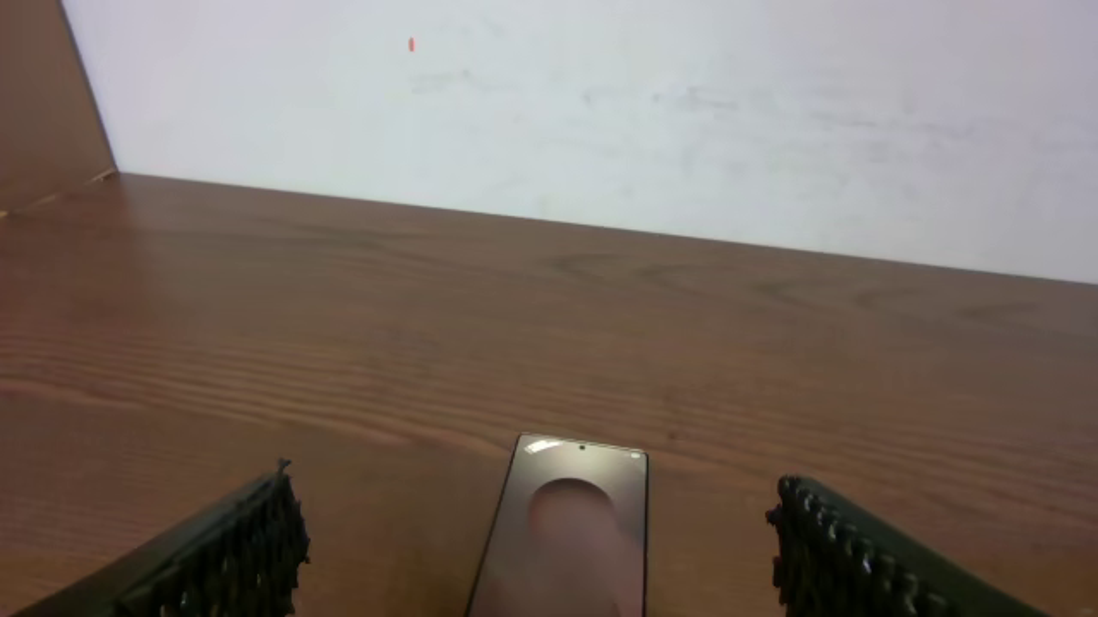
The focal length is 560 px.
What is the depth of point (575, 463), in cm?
31.9
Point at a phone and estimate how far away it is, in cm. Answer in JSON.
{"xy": [567, 549], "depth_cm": 27.4}
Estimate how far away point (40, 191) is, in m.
0.563
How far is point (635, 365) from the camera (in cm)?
40.4
